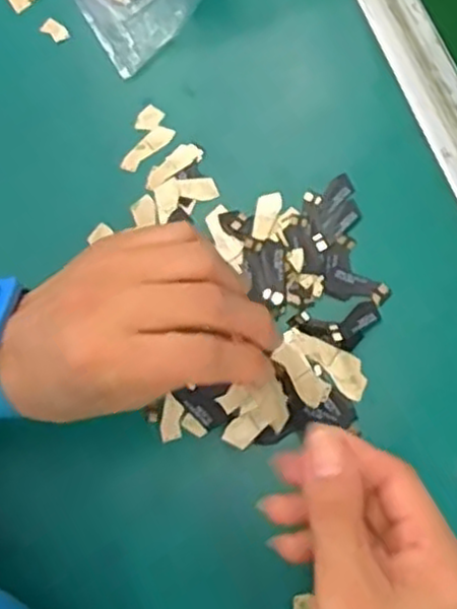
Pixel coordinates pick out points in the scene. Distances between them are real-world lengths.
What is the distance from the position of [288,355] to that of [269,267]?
0.050 metres

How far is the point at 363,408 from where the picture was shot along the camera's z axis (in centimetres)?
39.3

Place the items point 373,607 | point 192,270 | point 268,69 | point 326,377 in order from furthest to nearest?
1. point 268,69
2. point 326,377
3. point 192,270
4. point 373,607

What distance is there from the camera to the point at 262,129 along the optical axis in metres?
0.440

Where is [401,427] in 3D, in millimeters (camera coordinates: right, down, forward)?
(92, 64, 388)

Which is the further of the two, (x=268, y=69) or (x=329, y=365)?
(x=268, y=69)

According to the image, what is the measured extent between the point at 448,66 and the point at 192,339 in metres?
0.272

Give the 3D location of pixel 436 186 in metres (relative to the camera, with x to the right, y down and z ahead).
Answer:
(0.123, -0.070, 0.415)

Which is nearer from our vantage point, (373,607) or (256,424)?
(373,607)

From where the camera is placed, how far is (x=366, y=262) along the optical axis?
16.14 inches

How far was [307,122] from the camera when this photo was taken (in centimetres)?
43.5

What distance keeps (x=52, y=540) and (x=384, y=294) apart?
0.218 metres

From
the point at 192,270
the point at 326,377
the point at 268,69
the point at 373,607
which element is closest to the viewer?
the point at 373,607

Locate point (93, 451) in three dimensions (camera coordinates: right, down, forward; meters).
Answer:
(-0.070, 0.076, 0.419)

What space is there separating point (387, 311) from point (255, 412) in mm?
90

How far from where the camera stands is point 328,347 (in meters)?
0.402

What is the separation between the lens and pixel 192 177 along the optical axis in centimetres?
43.9

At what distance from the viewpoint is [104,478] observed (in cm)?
41.6

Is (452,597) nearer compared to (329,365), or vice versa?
(452,597)

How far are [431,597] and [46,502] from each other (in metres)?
0.231

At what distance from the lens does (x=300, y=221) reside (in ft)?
1.373

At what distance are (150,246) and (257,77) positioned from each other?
0.195 metres

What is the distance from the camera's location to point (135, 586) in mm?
403
